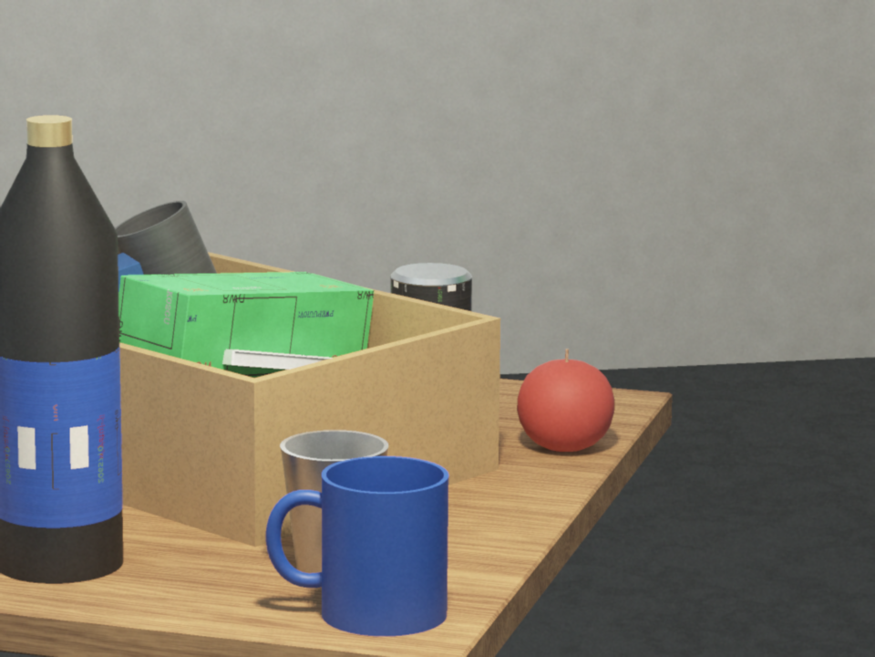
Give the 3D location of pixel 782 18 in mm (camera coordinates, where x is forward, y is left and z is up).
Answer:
(4868, -582, 522)

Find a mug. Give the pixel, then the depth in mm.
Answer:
(375, 545), 1849 mm

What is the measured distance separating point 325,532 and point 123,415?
292mm

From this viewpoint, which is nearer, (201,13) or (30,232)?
(30,232)

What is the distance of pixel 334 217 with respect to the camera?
4790mm

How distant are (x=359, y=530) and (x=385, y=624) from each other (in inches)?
2.55

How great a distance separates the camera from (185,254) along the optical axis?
7.502 ft

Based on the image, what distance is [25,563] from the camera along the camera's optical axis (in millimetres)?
1957

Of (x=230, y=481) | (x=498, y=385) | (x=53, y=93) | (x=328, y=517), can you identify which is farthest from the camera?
(x=53, y=93)

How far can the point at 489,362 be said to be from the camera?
2.194 metres

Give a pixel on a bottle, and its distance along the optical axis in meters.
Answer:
(58, 370), 1.921 meters

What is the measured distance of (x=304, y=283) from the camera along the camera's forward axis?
7.350 ft

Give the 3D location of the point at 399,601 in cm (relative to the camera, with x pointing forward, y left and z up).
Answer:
(186.0, 2.4, -17.6)

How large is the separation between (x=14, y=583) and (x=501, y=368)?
2.987 meters

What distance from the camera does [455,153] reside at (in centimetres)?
480.7

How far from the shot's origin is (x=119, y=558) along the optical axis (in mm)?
1989

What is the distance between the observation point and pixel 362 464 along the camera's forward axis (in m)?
1.915

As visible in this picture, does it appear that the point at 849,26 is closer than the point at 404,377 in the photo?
No

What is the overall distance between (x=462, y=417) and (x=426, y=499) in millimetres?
333
